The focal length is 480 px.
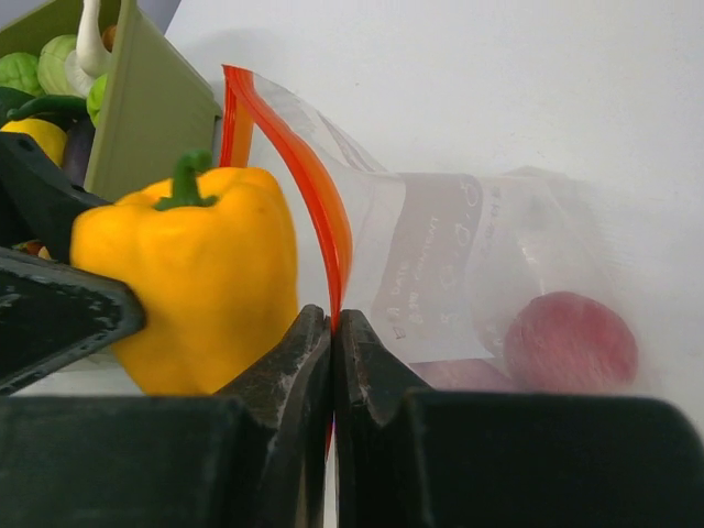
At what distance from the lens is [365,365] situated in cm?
9.9

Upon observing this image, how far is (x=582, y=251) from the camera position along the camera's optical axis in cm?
35.4

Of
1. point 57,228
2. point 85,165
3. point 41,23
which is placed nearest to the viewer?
point 57,228

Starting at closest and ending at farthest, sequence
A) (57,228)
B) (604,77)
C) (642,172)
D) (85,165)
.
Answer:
(57,228) < (642,172) < (604,77) < (85,165)

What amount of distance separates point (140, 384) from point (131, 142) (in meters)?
0.305

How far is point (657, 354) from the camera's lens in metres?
0.314

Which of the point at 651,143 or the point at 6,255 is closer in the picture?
the point at 6,255

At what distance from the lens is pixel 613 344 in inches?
12.63

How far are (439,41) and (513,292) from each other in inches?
10.51

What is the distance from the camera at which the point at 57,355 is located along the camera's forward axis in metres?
0.138

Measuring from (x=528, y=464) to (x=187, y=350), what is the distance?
13.2 centimetres

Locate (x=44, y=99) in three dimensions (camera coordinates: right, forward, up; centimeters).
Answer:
(-29.9, 44.9, 16.0)

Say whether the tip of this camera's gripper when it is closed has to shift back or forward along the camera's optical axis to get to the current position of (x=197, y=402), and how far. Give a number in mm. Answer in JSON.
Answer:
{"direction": "back", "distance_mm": 110}

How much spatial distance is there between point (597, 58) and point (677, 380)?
261 mm

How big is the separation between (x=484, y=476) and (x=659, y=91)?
0.431m

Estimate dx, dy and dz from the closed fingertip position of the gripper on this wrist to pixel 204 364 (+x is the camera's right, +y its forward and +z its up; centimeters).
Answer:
(-4.2, 0.2, -1.5)

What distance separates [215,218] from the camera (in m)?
0.139

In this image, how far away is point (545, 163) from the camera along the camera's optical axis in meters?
0.386

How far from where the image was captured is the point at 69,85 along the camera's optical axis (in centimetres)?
48.2

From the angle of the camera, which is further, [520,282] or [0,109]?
[0,109]

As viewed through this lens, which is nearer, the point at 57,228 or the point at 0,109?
the point at 57,228

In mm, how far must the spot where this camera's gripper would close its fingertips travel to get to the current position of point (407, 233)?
266

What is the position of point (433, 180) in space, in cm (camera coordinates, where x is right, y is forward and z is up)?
(7.1, 41.5, 7.2)

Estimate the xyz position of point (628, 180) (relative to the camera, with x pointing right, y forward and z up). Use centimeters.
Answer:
(20.6, 35.6, 6.2)

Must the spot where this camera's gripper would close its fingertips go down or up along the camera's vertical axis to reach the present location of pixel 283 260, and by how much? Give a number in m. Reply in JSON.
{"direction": "up", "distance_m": 0.019}

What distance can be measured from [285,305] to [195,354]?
33 mm

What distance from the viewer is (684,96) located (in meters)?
0.358
